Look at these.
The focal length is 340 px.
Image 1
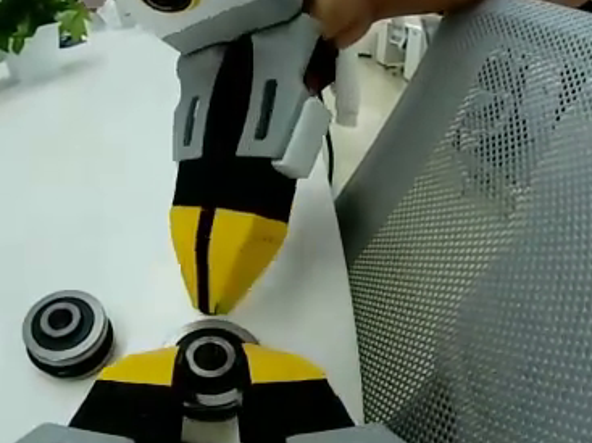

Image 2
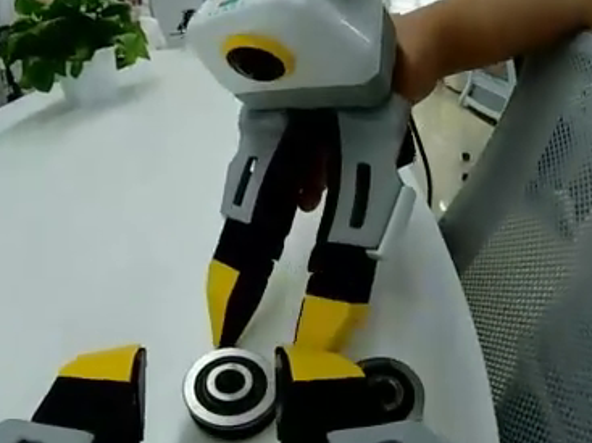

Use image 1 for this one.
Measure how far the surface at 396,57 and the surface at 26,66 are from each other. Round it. 498 centimetres.
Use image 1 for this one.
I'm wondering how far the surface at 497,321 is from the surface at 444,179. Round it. 9 centimetres.
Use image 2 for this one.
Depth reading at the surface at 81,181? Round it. 33 centimetres.
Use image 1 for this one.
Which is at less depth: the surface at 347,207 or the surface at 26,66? The surface at 347,207.
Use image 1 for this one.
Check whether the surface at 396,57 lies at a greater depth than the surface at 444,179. Yes.
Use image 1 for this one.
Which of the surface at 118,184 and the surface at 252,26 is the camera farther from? The surface at 118,184.
